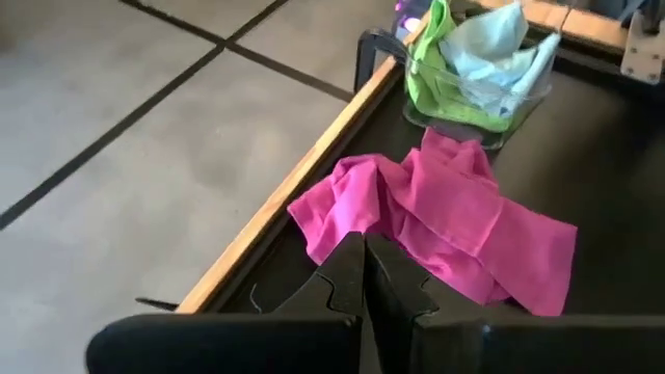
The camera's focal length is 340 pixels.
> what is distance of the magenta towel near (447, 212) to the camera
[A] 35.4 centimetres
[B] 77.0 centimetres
A
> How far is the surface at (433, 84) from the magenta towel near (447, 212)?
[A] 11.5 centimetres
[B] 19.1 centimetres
B
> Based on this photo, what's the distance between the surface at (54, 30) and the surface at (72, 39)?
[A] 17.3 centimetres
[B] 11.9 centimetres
A
